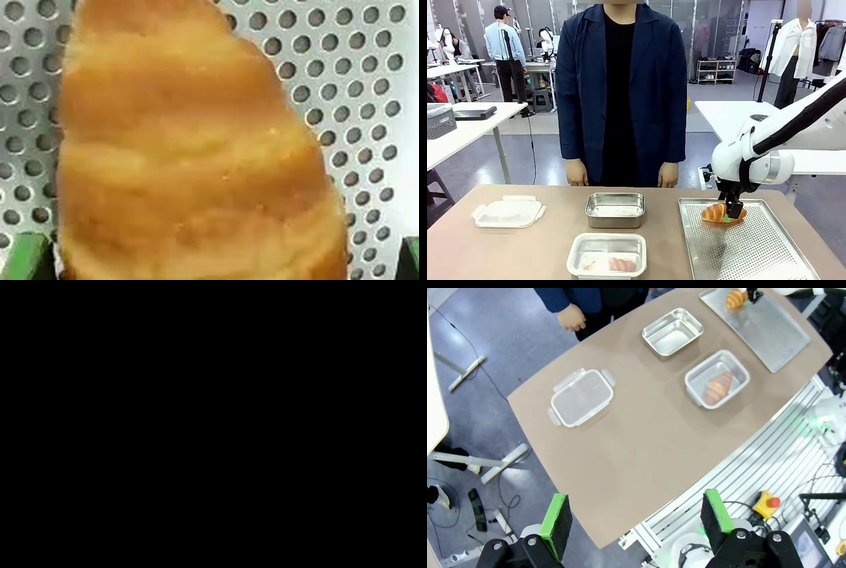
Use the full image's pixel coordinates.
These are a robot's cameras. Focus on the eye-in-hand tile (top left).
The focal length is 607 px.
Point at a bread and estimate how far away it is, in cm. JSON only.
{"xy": [188, 200], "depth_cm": 11.8}
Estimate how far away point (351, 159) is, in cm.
17.2
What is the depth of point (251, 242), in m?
0.119
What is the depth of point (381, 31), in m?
0.164
